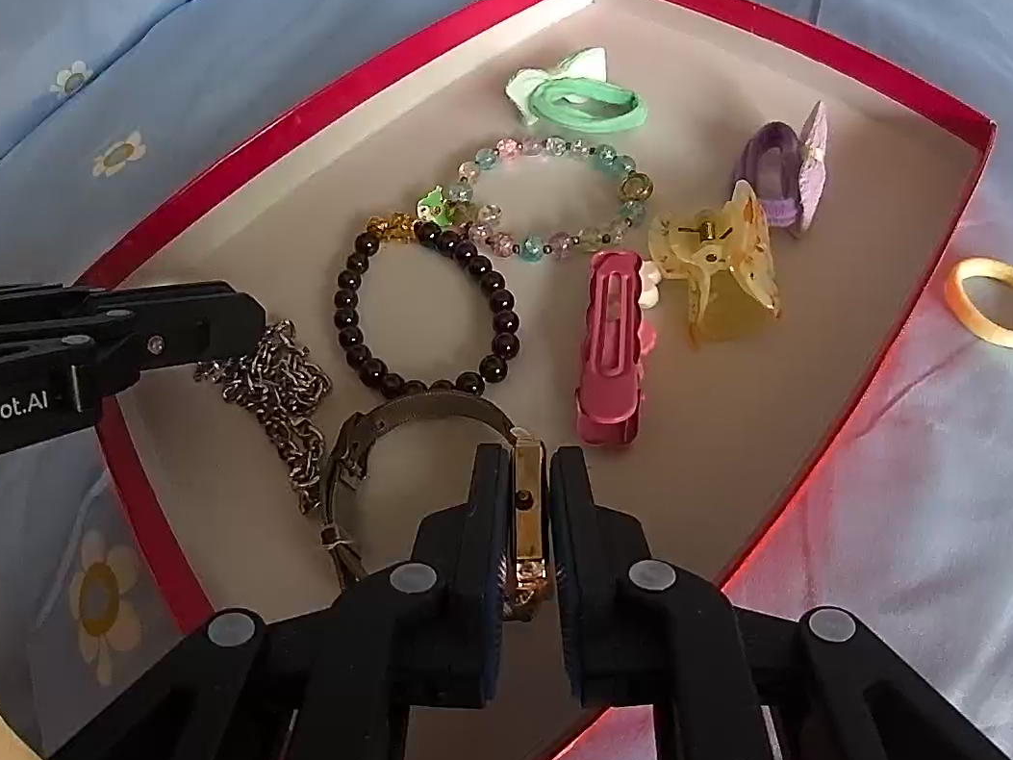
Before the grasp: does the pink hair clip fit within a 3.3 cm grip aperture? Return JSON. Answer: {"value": true}
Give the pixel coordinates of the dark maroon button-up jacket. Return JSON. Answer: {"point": null}
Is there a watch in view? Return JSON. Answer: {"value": true}
